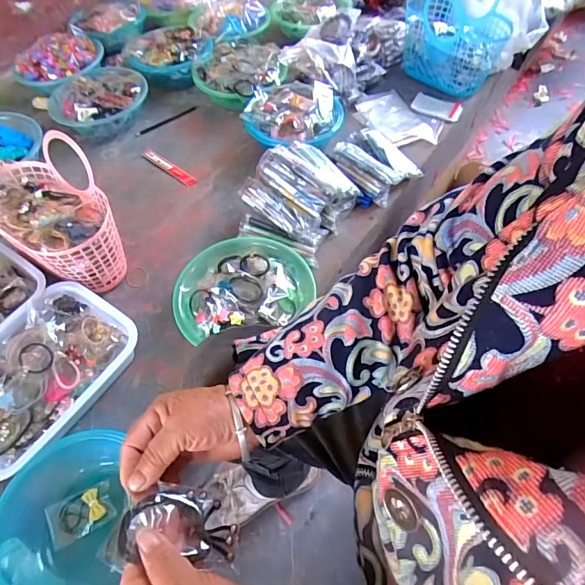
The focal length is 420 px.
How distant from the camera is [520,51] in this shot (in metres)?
1.15

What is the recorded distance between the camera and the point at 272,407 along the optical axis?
1.112 ft

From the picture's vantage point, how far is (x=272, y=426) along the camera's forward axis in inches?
13.57

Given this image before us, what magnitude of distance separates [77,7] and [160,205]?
95.6cm

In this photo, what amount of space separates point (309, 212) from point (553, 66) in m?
1.36

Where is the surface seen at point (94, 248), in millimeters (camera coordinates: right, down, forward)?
(-330, -73, 702)

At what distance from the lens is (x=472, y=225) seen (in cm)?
30.0

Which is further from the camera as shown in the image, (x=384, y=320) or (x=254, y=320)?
(x=254, y=320)

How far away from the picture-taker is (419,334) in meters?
0.29

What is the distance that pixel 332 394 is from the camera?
35.0cm

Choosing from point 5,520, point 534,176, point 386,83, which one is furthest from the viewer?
point 386,83

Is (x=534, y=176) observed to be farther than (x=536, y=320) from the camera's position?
Yes

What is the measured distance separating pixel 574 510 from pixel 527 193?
7.64 inches

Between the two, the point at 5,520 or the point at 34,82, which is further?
the point at 34,82

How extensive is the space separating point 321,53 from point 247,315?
30.10 inches

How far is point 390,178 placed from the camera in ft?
2.91

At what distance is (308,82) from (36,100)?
2.539 ft

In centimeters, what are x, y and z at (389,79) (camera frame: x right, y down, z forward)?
(26.6, -58.6, 115.9)

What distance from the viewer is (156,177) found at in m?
1.00

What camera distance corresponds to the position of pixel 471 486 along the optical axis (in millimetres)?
145

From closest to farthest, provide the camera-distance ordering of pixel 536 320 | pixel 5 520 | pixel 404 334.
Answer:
1. pixel 536 320
2. pixel 404 334
3. pixel 5 520

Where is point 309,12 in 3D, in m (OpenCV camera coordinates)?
(0.054, -0.876, 1.315)

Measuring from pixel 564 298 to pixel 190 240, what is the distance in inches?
31.72
